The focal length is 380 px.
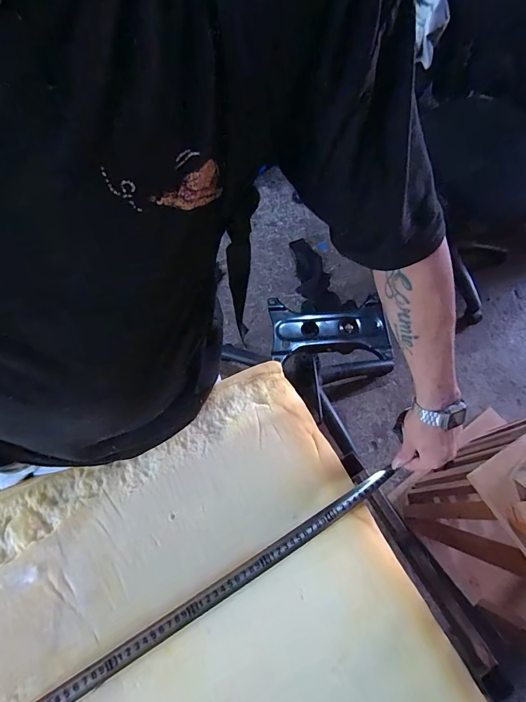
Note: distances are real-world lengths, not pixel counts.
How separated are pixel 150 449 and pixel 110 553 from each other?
13.4 cm

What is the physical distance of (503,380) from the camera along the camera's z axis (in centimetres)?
133.1

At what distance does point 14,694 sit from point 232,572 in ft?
0.852

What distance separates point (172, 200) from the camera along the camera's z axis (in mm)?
211

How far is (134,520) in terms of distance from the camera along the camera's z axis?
0.506 metres

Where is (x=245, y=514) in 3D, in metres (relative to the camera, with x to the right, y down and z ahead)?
(-0.021, 0.215, 0.500)

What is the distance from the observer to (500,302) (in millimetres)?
1473

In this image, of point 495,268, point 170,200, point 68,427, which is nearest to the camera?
point 170,200

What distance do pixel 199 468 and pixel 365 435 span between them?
836 mm

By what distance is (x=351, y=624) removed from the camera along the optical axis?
0.456 meters

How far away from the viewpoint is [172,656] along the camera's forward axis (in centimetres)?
44.5

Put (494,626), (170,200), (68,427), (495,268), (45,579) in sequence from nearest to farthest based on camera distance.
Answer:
(170,200) → (68,427) → (45,579) → (494,626) → (495,268)

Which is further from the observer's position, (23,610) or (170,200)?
(23,610)

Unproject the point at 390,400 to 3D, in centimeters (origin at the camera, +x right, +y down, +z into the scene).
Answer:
(43.8, 17.0, 127.4)

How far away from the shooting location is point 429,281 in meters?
0.365

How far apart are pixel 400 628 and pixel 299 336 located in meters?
0.571

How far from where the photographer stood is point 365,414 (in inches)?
49.80

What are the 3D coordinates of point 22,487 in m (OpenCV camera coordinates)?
(-0.326, 0.185, 0.532)

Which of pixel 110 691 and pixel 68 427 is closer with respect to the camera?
pixel 68 427

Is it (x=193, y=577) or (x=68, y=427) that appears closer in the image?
(x=68, y=427)

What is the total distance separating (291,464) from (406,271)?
0.306 meters

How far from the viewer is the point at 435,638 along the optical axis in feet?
1.451

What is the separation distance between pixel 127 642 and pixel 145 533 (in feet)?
0.369
